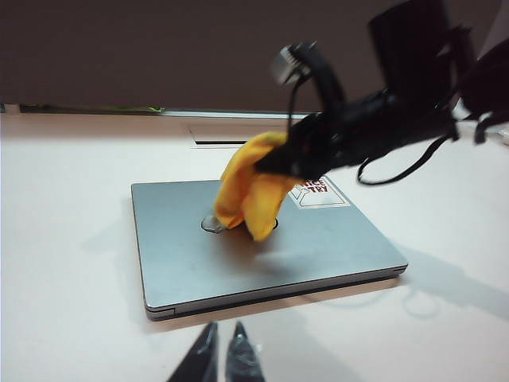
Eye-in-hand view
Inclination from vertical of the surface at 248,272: 89°
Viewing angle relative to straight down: 58°
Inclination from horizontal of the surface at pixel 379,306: 0°
